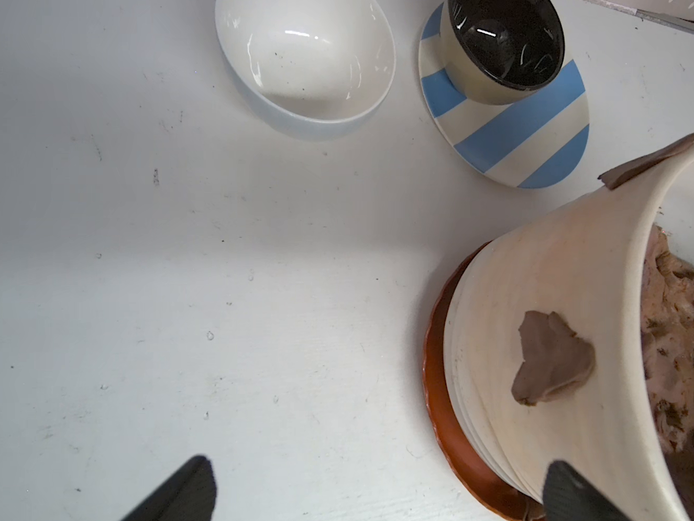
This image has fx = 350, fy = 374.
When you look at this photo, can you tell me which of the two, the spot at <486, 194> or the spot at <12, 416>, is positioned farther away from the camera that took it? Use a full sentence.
Between the spot at <12, 416> and the spot at <486, 194>, the one that lies farther from the camera is the spot at <486, 194>.
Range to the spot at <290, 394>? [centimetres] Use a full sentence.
From the lens, the spot at <290, 394> is about 25.1 cm away.
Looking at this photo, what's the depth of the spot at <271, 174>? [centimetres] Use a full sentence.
The range from the camera to the spot at <271, 174> is 28.1 cm.
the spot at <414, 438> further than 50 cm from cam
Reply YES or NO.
NO.
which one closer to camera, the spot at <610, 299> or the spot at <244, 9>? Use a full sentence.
Out of the spot at <610, 299> and the spot at <244, 9>, closest to the camera is the spot at <610, 299>.
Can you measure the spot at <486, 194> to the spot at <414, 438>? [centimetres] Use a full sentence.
distance from the spot at <486, 194> to the spot at <414, 438> is roughly 21.2 cm
